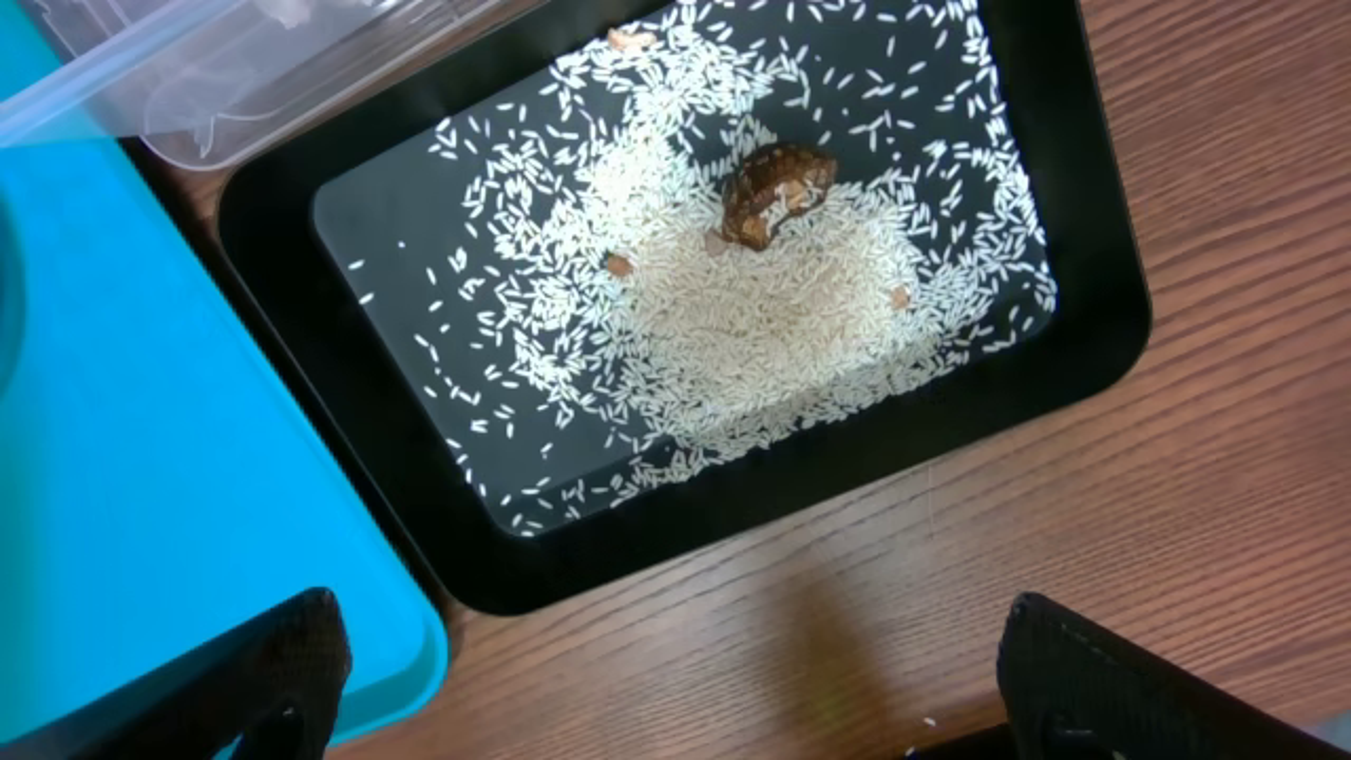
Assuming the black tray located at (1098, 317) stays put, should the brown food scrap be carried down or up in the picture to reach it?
down

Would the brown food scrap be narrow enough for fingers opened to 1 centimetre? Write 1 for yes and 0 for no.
0

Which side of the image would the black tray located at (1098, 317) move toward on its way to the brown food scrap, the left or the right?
left

